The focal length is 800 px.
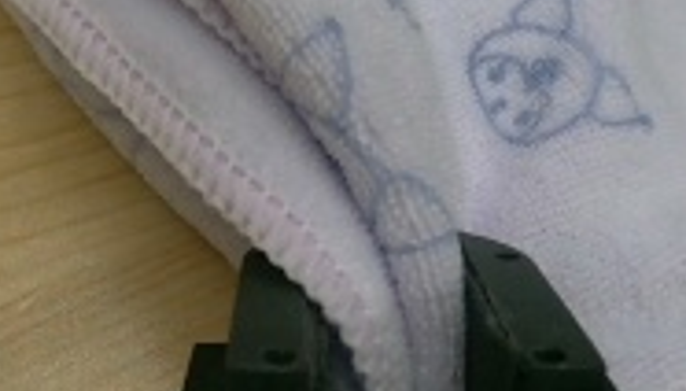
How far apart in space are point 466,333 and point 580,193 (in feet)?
0.100

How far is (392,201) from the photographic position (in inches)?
3.57

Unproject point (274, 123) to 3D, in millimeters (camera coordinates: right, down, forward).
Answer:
(-8, -8, 91)

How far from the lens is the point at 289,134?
91 mm

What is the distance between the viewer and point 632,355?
10.0 cm

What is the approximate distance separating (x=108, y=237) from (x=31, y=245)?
0.011 m

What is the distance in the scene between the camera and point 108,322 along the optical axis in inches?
4.32

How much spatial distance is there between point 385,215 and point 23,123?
0.064 meters

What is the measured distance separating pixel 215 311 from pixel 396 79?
0.144ft

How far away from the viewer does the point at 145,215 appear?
120 millimetres

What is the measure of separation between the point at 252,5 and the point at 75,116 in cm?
4.9

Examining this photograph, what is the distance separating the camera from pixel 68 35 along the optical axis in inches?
3.77

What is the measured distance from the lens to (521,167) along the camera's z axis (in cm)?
10.9

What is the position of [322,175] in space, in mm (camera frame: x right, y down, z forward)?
(-2, -2, 91)

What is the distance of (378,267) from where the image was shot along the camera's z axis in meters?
0.088

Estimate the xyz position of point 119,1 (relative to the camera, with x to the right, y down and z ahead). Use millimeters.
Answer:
(-27, -23, 96)

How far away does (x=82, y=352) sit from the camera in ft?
0.349

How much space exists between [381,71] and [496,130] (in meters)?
0.023
